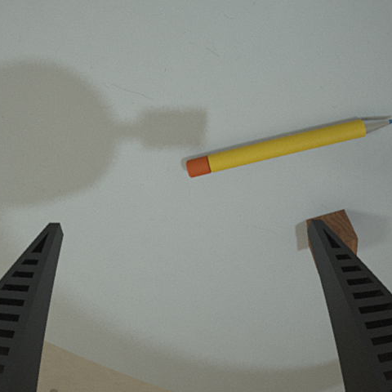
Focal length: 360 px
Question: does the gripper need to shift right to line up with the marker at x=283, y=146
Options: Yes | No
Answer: Yes

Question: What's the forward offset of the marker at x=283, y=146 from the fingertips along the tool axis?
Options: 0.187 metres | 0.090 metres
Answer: 0.090 metres

